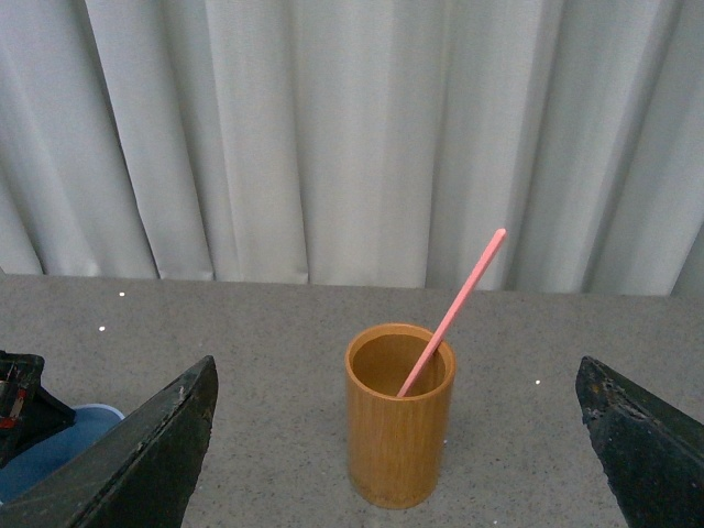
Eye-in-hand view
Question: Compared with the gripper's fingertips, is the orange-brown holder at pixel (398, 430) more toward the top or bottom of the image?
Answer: bottom

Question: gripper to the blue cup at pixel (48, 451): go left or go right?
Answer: left

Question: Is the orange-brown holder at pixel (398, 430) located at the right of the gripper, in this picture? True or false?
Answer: true

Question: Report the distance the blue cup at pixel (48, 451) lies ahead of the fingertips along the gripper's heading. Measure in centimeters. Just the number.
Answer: 13

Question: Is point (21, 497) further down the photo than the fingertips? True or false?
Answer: true

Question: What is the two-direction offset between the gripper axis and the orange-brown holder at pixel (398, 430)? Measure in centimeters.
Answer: 2 right / 18 down

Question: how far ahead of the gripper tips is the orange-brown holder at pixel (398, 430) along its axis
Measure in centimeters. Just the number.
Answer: 13

